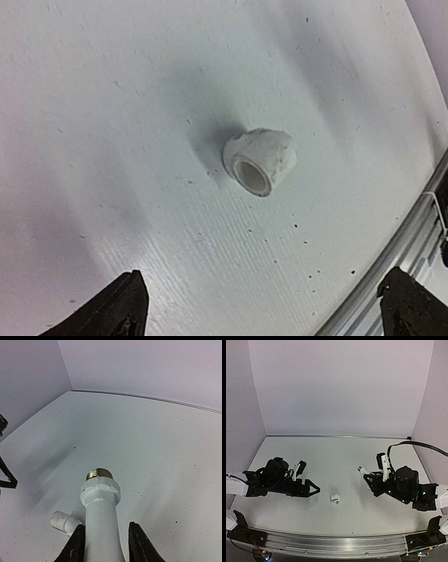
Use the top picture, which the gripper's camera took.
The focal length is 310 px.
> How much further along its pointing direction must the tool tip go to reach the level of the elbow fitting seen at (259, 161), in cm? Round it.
10 cm
